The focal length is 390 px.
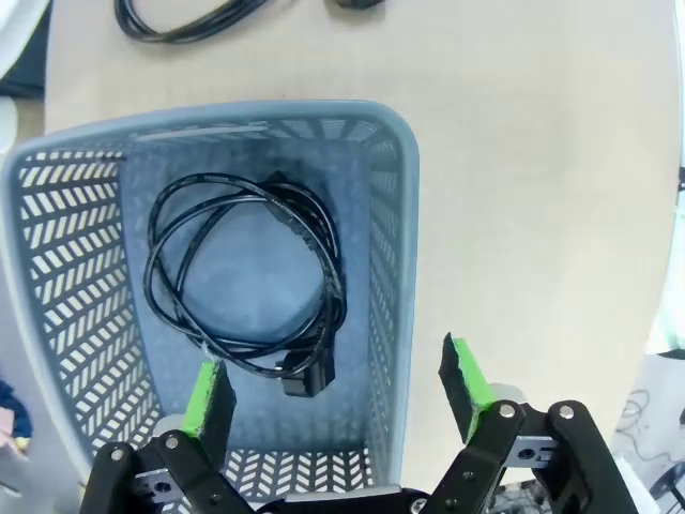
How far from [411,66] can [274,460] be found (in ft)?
1.19

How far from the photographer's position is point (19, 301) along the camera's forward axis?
0.574 ft

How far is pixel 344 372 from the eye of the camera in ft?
1.07

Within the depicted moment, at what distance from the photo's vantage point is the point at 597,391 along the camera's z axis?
1.112ft

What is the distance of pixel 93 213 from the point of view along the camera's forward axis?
0.25 meters

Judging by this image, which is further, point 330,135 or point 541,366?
point 541,366

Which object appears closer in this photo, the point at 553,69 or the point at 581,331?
the point at 553,69

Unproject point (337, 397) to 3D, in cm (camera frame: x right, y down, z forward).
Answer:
(-0.5, 12.1, 33.4)

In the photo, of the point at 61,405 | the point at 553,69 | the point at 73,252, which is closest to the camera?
the point at 61,405

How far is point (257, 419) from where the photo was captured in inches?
13.50

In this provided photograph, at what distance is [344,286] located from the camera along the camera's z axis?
0.29 m

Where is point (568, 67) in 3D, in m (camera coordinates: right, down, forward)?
(0.183, -0.158, 0.249)

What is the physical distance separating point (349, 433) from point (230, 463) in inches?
4.72

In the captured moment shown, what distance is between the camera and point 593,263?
0.30 meters

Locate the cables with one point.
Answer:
[305, 375]

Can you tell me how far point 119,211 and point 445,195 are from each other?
26.1cm

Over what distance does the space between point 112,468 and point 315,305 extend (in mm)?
229

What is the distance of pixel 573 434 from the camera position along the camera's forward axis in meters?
0.08
